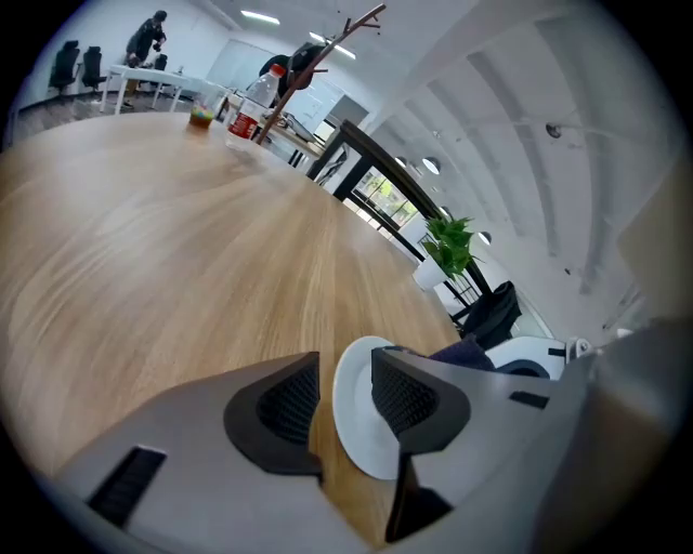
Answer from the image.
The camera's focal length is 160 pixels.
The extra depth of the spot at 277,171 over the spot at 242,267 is 22.4 cm.
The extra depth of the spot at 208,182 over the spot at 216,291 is 6.2 cm.
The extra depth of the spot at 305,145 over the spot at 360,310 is 92.4 cm.
